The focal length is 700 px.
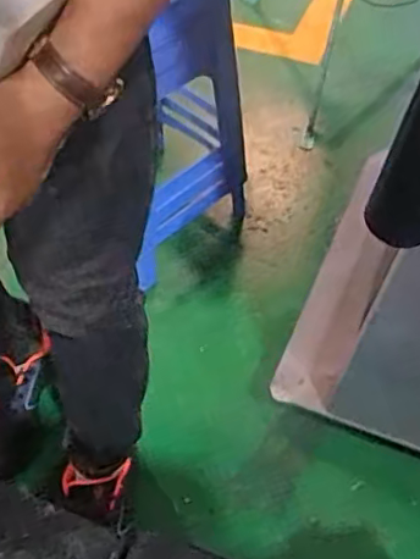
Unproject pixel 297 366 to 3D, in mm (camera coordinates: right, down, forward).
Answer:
(147, 149, 1168)

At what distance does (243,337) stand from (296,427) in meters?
0.21

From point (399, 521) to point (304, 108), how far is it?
1099mm

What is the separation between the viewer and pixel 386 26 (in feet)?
6.80

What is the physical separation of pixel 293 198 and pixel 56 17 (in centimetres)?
123.9

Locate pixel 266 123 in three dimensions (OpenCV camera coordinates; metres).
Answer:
(0.145, -0.394, 1.807)

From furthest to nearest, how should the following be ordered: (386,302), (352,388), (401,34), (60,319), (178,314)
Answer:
(401,34)
(178,314)
(352,388)
(386,302)
(60,319)

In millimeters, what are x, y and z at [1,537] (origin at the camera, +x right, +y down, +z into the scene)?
(-72, 90, 235)

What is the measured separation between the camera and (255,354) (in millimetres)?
1331

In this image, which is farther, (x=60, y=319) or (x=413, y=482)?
(x=413, y=482)

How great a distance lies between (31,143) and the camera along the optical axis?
45.9 cm

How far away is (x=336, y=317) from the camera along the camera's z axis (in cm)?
120.6

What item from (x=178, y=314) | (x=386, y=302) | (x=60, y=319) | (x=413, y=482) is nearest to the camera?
(x=60, y=319)

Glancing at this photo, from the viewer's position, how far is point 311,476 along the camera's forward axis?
119.3 centimetres

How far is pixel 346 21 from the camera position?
6.880ft

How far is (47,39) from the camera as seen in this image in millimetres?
463

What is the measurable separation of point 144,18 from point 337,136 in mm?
1483

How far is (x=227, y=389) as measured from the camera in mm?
1305

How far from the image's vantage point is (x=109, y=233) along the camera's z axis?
0.69 meters

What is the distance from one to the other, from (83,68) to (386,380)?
61.6 cm

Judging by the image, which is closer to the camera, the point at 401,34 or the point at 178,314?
the point at 178,314
